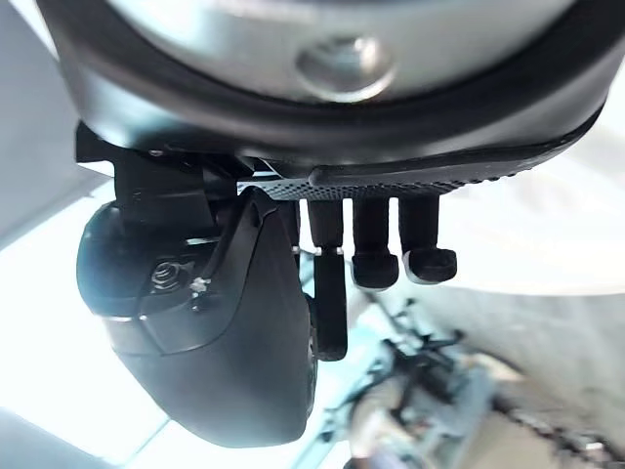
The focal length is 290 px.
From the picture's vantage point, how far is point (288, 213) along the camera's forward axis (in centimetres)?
11.0

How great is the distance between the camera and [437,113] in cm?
4.7

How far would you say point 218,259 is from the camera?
0.053 meters

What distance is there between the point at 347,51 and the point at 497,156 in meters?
0.036

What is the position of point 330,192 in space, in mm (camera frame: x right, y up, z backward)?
(4, 14, -92)

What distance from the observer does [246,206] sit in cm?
6.1

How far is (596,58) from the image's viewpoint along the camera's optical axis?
0.043m

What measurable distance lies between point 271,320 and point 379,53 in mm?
54

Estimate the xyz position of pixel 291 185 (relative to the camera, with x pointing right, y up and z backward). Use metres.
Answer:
(-0.008, 0.015, -0.082)

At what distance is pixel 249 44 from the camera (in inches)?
1.56

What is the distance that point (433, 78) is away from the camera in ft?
0.147

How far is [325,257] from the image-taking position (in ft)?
0.456

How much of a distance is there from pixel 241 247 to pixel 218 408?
0.036 meters

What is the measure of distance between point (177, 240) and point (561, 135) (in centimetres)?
7.6

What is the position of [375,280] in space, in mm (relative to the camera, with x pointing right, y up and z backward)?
(26, -19, -133)

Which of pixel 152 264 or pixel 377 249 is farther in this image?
pixel 377 249

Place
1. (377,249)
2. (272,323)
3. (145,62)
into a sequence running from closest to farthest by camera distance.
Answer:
(145,62) → (272,323) → (377,249)

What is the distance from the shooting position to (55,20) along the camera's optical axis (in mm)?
39

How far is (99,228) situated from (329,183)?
0.047 metres

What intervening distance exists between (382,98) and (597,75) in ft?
0.110

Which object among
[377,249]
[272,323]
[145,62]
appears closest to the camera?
[145,62]

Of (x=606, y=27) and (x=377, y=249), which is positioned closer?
(x=606, y=27)
